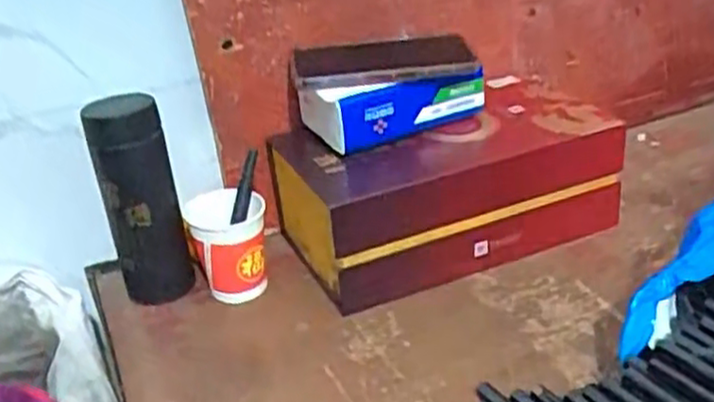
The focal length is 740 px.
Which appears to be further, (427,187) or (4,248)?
(4,248)

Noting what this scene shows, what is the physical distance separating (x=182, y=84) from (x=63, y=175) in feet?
0.442

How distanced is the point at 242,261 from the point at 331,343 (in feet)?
0.350

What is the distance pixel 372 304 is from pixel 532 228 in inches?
6.63

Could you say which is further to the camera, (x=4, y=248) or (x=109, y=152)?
(x=4, y=248)

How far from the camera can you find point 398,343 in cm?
60.3

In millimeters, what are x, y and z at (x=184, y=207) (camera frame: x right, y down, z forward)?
(-158, 6, 679)

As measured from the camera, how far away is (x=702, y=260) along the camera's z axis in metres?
0.516

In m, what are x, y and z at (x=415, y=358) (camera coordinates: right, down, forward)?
(0.046, 0.124, 0.588)

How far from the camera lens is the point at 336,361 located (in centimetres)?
58.9

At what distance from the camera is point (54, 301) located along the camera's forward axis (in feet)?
2.111

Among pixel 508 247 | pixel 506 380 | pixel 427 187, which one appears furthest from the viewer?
pixel 508 247

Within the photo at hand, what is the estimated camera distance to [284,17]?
2.195 ft

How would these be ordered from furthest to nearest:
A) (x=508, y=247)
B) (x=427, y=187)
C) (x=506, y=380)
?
(x=508, y=247) > (x=427, y=187) > (x=506, y=380)

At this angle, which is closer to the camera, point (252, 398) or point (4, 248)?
point (252, 398)

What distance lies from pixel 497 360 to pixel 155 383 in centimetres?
26.8

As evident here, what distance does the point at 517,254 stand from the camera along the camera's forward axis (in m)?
0.701

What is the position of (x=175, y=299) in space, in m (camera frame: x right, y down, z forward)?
(-0.159, 0.086, 0.649)

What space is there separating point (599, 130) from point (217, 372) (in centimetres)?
39.8

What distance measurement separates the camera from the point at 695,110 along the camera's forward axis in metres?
0.925

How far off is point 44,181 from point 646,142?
65.7 cm

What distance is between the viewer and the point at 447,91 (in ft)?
2.207

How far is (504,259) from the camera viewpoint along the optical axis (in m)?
0.697
